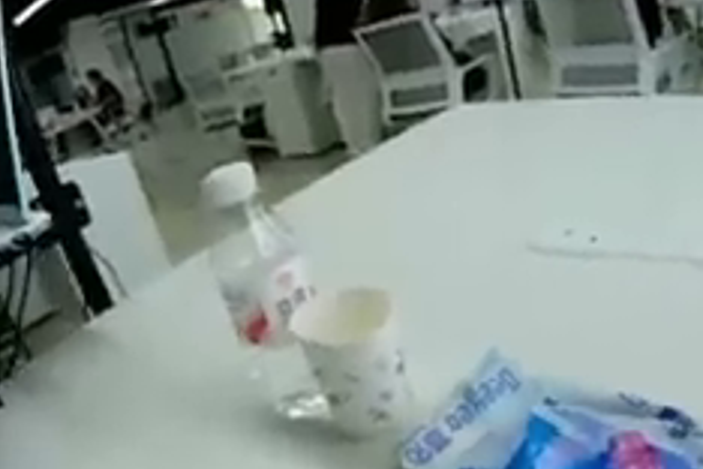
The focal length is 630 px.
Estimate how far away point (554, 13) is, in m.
2.54
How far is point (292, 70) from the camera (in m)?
4.17
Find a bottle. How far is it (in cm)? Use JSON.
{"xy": [256, 257], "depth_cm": 39.1}
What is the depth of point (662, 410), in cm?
33.9
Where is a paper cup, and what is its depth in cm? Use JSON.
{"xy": [343, 329], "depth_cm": 39.1}
